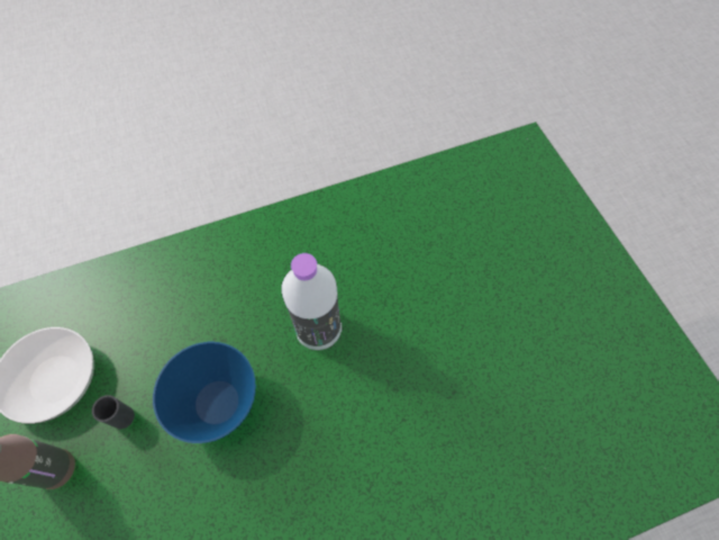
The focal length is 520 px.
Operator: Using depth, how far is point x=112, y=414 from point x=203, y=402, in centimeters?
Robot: 12.9 cm
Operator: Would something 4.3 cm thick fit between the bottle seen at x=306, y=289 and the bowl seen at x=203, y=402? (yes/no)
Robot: Yes
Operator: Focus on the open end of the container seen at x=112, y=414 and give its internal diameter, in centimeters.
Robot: 3.1 cm
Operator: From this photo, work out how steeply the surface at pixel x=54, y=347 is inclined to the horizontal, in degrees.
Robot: 31 degrees
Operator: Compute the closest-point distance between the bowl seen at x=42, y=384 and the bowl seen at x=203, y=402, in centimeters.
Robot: 11.4 cm
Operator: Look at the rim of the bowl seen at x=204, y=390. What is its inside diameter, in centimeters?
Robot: 13.0 cm
